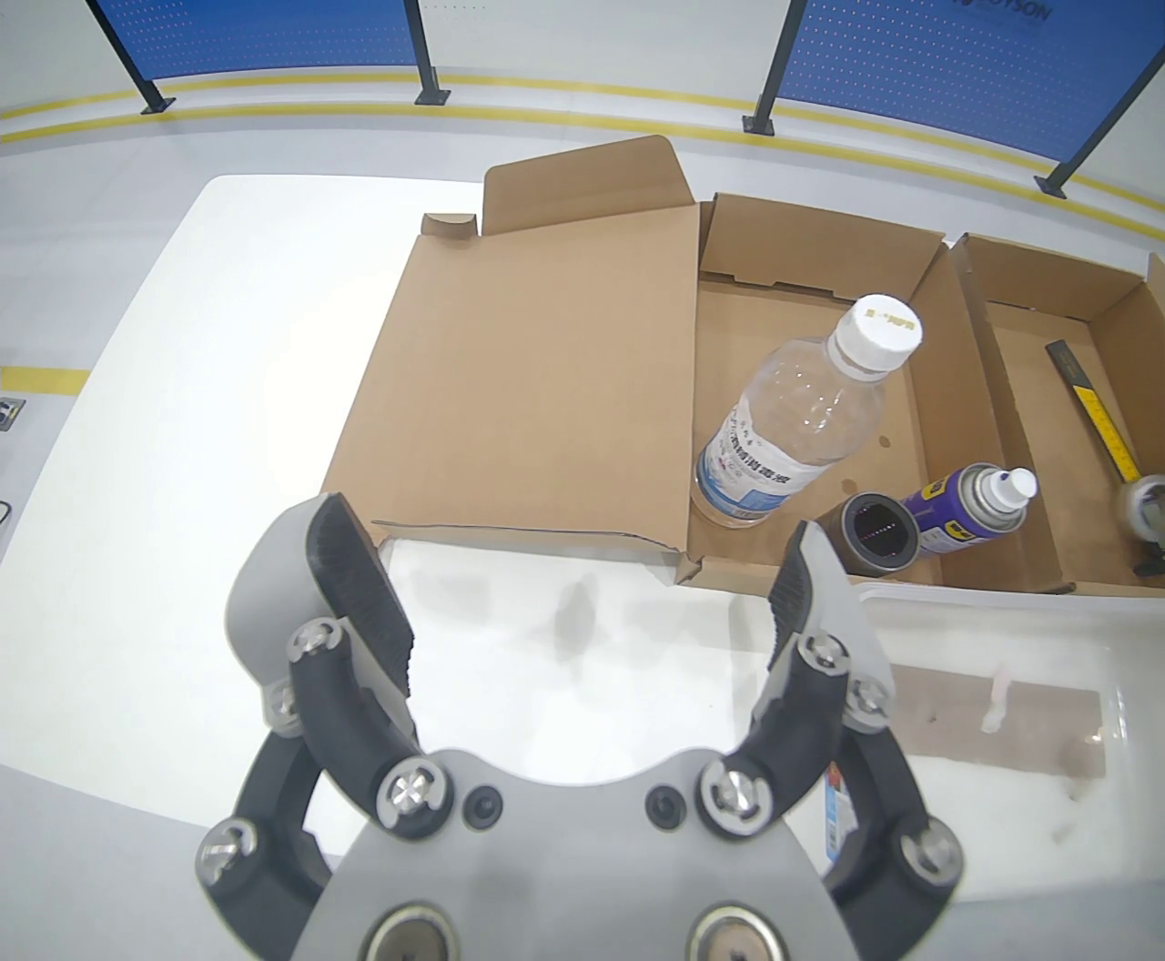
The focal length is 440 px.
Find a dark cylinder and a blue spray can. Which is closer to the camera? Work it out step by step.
Dark cylinder: pixel (871, 531), depth ≈ 27.2 cm
Blue spray can: pixel (980, 501), depth ≈ 23.3 cm
Comparison: 23.3 < 27.2
Closer: blue spray can
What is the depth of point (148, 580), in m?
0.307
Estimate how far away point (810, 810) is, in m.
0.260
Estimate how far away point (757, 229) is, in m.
0.369
